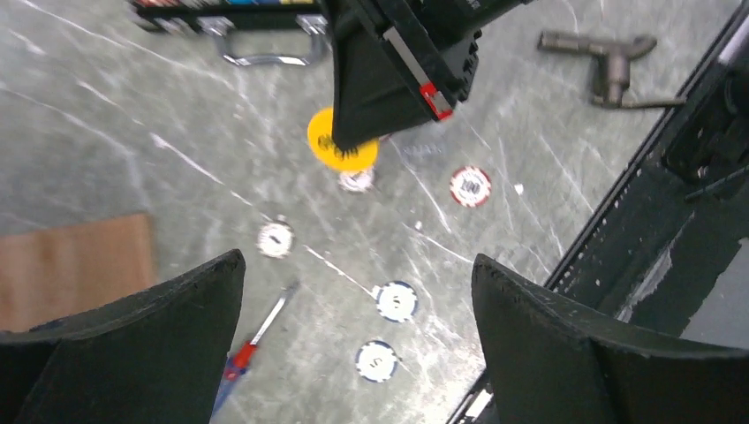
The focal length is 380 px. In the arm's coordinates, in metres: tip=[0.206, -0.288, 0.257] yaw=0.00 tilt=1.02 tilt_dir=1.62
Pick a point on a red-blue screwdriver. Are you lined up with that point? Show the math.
Red-blue screwdriver: at (238, 364)
Going straight down, the gripper lands at: (387, 262)
Offset right in the image ≈ -0.146 m
Offset up in the image ≈ -0.102 m
Image right, in the arm's axes = (cos(yaw), sin(yaw)) = (cos(0.00), sin(0.00)) = (1.000, 0.000)
Image up, in the arm's axes = (-sin(yaw), cos(yaw)) = (0.000, 1.000)
Move = offset right * image right + offset up * image up = -0.146 * (1.000, 0.000) + (-0.102) * (0.000, 1.000) = (-0.146, -0.102) m
Goal = tip + move = (0.206, -0.288) + (-0.146, -0.102) = (0.060, -0.390) m
Distance to move = sqrt((-0.146)^2 + (-0.102)^2) = 0.178 m
Lined up (within 0.02 m)? 0.178 >= 0.02, so no
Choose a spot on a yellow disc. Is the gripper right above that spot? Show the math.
Yellow disc: at (354, 161)
Going straight down, the gripper lands at: (387, 262)
Offset right in the image ≈ -0.017 m
Offset up in the image ≈ 0.068 m
Image right, in the arm's axes = (cos(yaw), sin(yaw)) = (cos(0.00), sin(0.00)) = (1.000, 0.000)
Image up, in the arm's axes = (-sin(yaw), cos(yaw)) = (0.000, 1.000)
Move = offset right * image right + offset up * image up = -0.017 * (1.000, 0.000) + 0.068 * (0.000, 1.000) = (-0.017, 0.068) m
Goal = tip + move = (0.206, -0.288) + (-0.017, 0.068) = (0.189, -0.220) m
Distance to move = sqrt((-0.017)^2 + 0.068^2) = 0.070 m
Lined up (within 0.02 m)? 0.070 >= 0.02, so no
